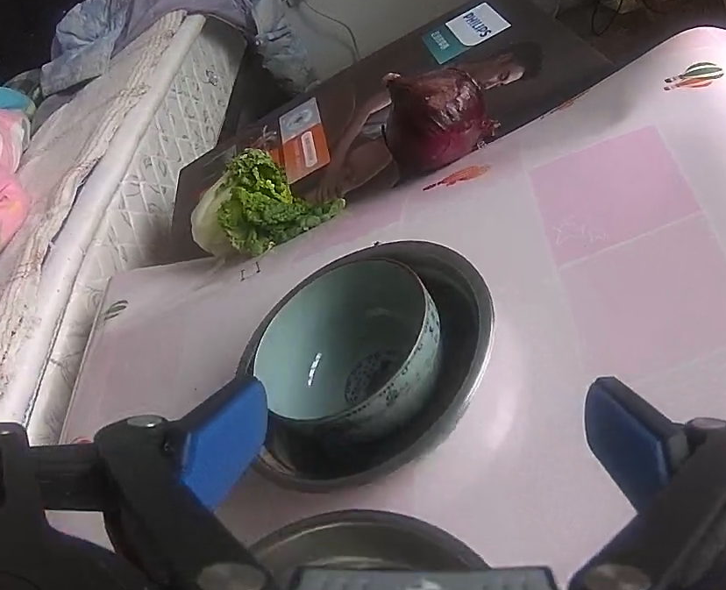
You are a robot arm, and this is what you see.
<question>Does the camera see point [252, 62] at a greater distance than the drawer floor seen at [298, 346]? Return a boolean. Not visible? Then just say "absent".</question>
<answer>absent</answer>
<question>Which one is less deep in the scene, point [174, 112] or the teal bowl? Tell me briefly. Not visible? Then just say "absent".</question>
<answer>The teal bowl is closer to the camera.</answer>
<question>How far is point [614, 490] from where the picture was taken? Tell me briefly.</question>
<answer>I'd say 28.4 centimetres.</answer>
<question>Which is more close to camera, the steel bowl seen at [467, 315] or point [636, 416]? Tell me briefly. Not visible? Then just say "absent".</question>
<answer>Point [636, 416] is closer to the camera.</answer>
